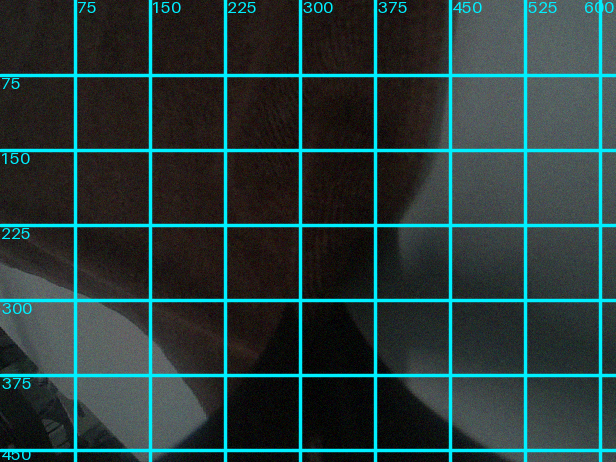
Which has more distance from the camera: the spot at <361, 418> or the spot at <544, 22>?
spot at <544, 22>
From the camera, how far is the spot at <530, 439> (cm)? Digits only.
13.4
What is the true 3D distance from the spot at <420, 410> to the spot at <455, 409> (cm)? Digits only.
7.7
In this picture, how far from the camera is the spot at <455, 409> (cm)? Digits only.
14.8
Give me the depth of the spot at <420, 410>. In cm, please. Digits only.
7.7
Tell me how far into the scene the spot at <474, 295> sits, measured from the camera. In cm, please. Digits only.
12.7
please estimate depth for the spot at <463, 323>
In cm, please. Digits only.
13.2
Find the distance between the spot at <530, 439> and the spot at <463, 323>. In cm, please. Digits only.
3.1
